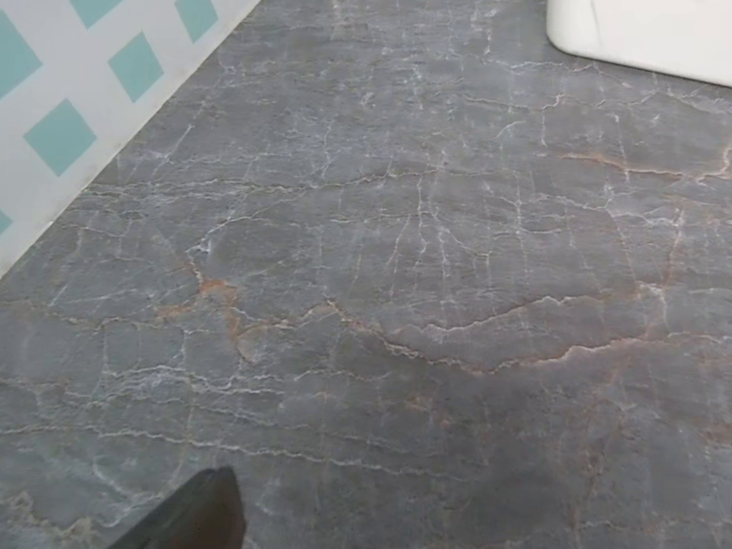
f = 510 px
What's the length of the vector from the point at 676,438 to the point at 406,365? [inches] Tell me briefly.
~3.9 inches
Estimate the real-world distance between the point at 492,205 and the point at 372,402. [inches] Answer in a sentence.
The distance is about 3.8 inches.
Depth estimate for the point at 492,205, please. [inches] Answer in a sentence.
The point at 492,205 sits about 9.0 inches away.
